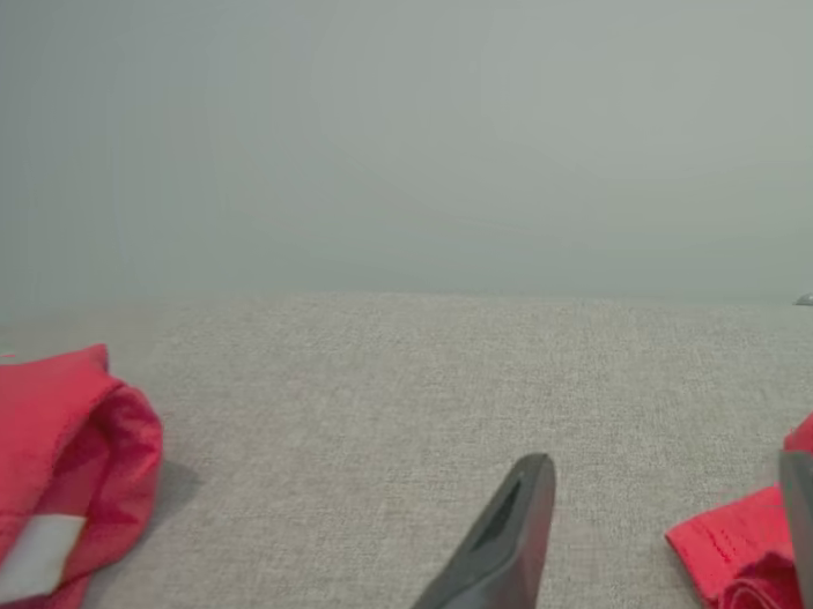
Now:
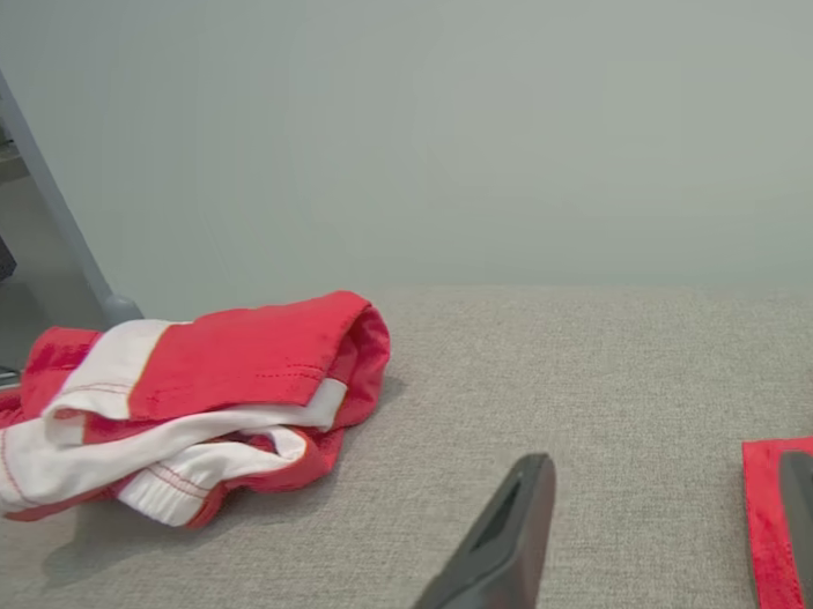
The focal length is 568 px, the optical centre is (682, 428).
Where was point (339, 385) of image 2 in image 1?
[66, 520]
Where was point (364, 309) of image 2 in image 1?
[111, 393]
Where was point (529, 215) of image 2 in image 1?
[427, 190]
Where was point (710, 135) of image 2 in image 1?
[647, 106]
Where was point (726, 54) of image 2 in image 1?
[668, 10]
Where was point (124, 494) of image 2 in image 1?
out of view
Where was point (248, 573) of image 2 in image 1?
out of view
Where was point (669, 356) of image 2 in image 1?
[583, 430]
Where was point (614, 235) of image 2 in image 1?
[533, 218]
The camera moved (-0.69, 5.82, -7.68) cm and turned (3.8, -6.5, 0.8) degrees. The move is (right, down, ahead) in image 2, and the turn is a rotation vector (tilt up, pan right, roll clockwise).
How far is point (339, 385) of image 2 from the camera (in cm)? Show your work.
In image 1: (66, 520)
Lens distortion: too large to triangulate
Depth by eye ~ 24.5 cm
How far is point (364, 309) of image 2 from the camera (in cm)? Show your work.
In image 1: (111, 393)
Lens distortion: too large to triangulate
Depth by eye ~ 25.6 cm
